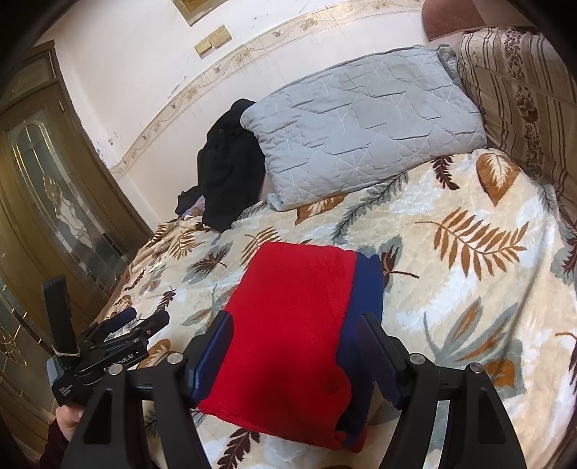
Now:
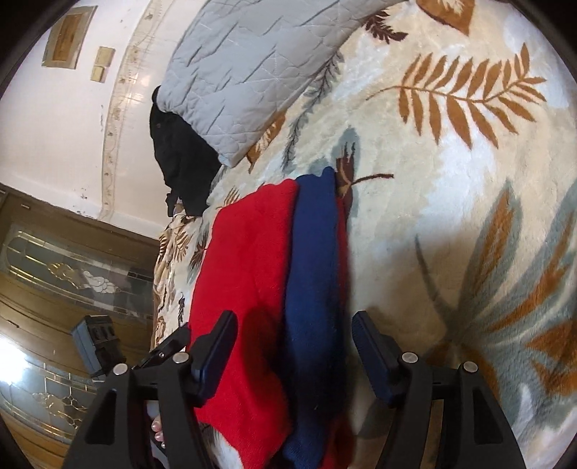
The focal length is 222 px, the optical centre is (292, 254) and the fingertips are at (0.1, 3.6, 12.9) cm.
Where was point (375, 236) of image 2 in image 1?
[400, 307]
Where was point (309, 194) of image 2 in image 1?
[366, 268]
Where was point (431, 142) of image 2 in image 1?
[446, 267]
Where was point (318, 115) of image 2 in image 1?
[375, 214]
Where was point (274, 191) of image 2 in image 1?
[342, 255]
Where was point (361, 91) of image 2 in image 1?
[414, 215]
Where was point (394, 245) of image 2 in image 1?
[411, 314]
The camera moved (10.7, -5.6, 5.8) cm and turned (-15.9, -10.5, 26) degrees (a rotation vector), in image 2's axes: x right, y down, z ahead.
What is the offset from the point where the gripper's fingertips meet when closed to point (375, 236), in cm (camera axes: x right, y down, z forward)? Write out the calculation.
In image 1: (400, 307)
Lens distortion: too large to triangulate
Depth ~ 14.5 cm
Right of the camera ~ 5.8 cm
Down from the camera ~ -1.2 cm
Offset = (right, down, depth) - fingertips = (5.8, -1.2, 14.5) - (0.1, 3.6, 12.9) = (5.7, -4.8, 1.6) cm
Between the fingers? no
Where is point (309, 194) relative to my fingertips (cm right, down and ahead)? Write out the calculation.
In image 1: (366, 268)
Lens distortion: small
Without the rotation = (366, 268) rotated by (15.9, 10.5, -26) degrees = (402, 157)
Parallax in x = 402 - 309 = 93 px
Pixels from centre = 402 - 292 = 110 px
Depth = (focal length * move right - pixels from centre * move ahead) / parallax = (222 * 10.7 - 110 * 5.8) / 93 = (2375.4 - 638) / 93 = 1737.4 / 93 = 18.7 cm
Right of the camera ~ 1.5 cm
Down from the camera ~ -5.2 cm
Offset = (right, down, depth) - fingertips = (1.5, -5.2, 18.7) - (0.1, 3.6, 12.9) = (1.4, -8.8, 5.8) cm
Between the fingers? no
